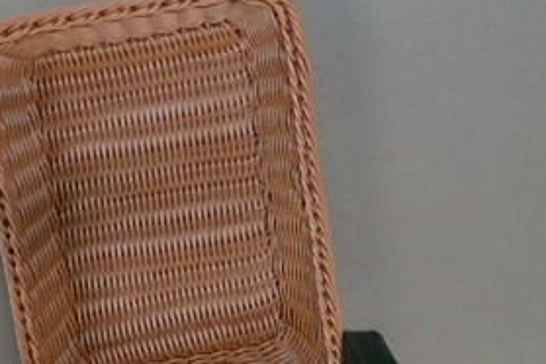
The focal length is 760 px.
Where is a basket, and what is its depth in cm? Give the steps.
Location: (149, 137)
Edge pixels: (0, 242), (321, 191)
Apparent size = √((321 - 0)² + (242 - 191)²) = 325 px
Actual size ≈ 23.8 cm
Depth = focal length × actual size / apparent size = 760 × 23.8 / 325 = 55.7 cm
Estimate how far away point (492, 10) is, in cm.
59.3
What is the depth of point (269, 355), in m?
0.62
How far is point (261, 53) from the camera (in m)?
0.58
